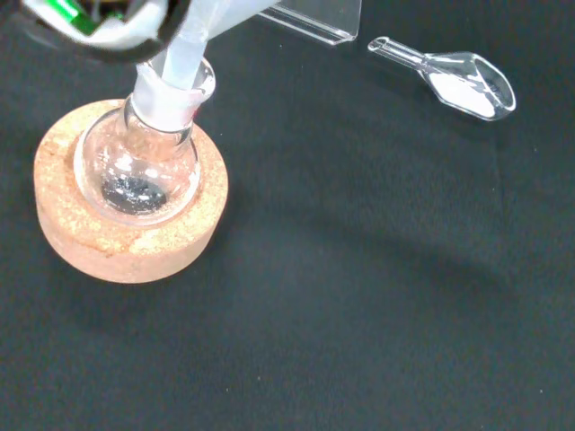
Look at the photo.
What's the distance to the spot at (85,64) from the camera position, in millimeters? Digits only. 285
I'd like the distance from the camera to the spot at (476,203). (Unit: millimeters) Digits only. 336
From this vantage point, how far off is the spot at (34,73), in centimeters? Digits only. 27.2
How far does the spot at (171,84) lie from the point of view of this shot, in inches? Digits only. 7.0
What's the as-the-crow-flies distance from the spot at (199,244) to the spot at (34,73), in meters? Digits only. 0.124
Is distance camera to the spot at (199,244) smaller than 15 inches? Yep.
